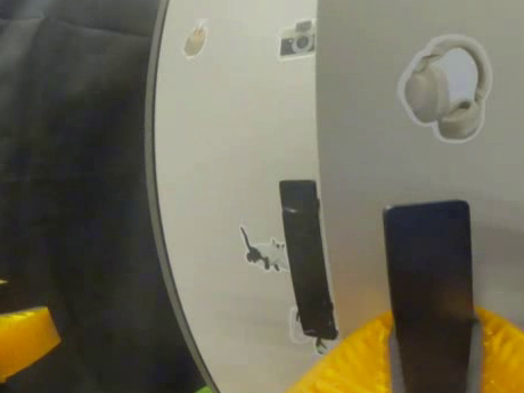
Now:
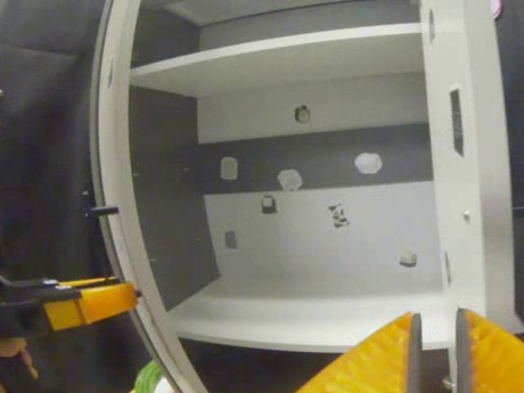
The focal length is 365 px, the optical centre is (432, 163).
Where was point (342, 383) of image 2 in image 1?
on the gripper
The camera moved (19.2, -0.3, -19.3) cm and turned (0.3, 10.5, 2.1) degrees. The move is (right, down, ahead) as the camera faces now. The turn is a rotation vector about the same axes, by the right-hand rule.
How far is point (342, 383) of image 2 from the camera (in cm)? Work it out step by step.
In image 1: it moves with the camera, so can't triangulate
Depth by eye ≈ 8.8 cm
